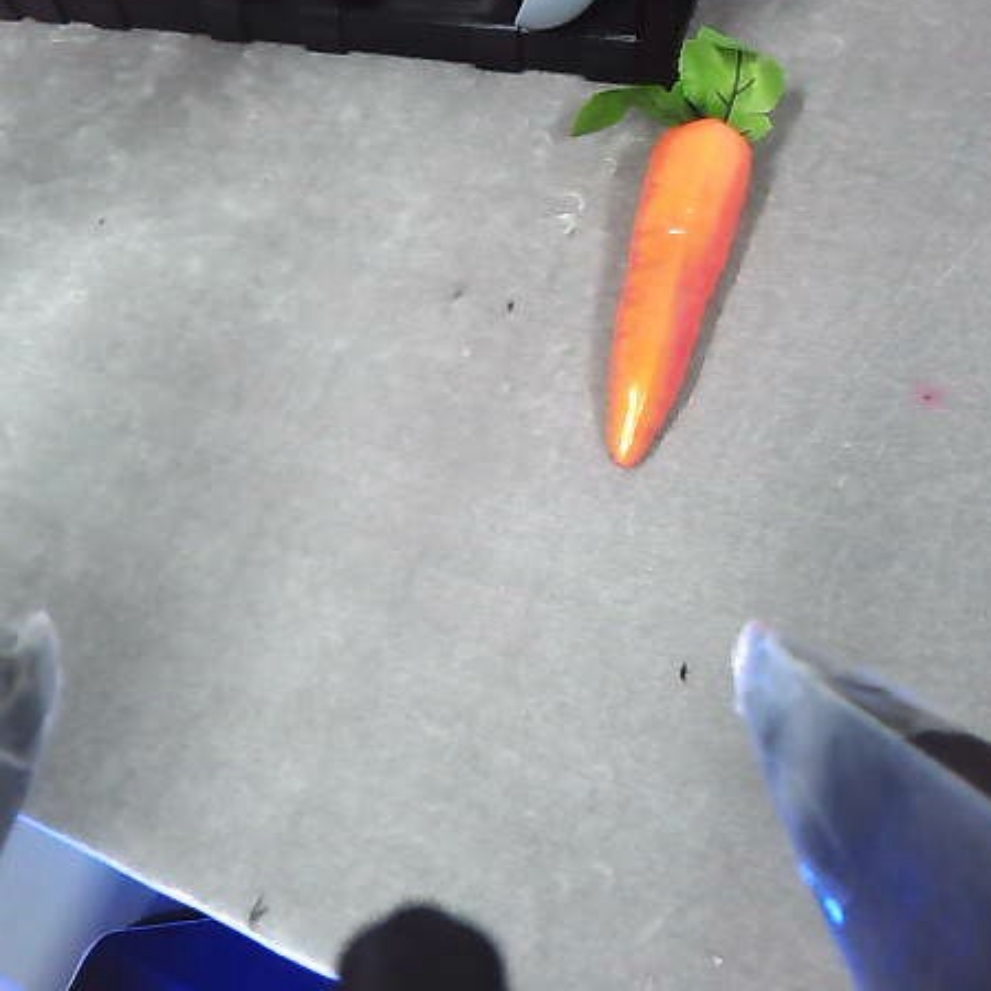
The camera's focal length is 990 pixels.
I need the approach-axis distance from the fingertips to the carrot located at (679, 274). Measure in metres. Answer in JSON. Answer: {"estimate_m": 0.251}
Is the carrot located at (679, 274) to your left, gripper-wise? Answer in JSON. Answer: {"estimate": false}
